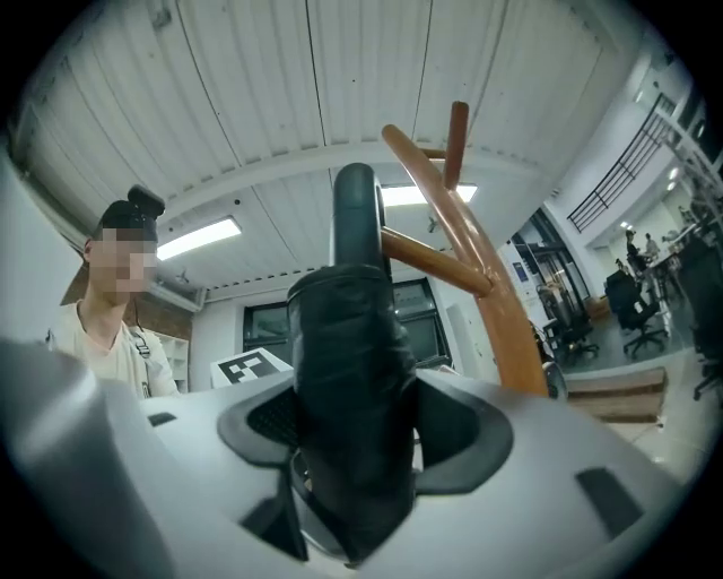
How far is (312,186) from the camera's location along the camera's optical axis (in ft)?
4.588

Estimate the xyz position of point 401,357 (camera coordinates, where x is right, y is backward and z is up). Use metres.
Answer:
(0.021, -0.088, -0.039)

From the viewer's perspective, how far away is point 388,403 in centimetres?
7.8

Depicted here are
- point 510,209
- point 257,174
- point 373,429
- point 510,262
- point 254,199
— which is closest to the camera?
point 373,429

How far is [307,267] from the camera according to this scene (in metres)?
2.669

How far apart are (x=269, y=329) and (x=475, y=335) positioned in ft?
10.893

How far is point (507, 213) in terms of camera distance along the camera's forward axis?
189.4 cm

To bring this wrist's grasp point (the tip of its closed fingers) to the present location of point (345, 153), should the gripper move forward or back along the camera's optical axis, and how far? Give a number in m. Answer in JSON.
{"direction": "forward", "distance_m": 0.957}

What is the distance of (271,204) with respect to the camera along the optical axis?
1.498m

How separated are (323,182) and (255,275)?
2.036 m

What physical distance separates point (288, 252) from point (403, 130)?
1981mm

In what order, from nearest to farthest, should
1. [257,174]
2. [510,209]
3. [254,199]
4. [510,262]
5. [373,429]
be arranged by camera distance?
1. [373,429]
2. [257,174]
3. [254,199]
4. [510,209]
5. [510,262]

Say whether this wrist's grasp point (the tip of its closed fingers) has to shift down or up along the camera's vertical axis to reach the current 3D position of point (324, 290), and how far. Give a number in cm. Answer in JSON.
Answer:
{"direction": "up", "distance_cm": 5.1}

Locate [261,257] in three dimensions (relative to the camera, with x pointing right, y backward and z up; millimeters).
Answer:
(-1464, -2227, 424)

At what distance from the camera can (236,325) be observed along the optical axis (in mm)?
2509

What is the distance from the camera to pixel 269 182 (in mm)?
1287

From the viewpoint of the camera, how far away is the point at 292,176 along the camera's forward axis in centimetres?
128.1

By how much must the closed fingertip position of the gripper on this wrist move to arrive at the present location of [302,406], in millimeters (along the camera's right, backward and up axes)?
(-25, 30, -11)

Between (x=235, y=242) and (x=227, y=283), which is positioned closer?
(x=235, y=242)

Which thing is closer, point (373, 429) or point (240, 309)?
point (373, 429)

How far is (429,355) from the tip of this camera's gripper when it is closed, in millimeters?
2833

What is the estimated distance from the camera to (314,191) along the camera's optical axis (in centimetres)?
145.3

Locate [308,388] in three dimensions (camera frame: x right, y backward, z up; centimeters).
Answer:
(-2.7, -7.6, -5.1)

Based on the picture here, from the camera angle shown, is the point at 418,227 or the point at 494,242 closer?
the point at 418,227

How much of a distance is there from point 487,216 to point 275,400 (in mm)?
2792

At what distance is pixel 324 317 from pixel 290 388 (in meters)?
0.044

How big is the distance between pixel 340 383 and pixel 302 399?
0.082 ft
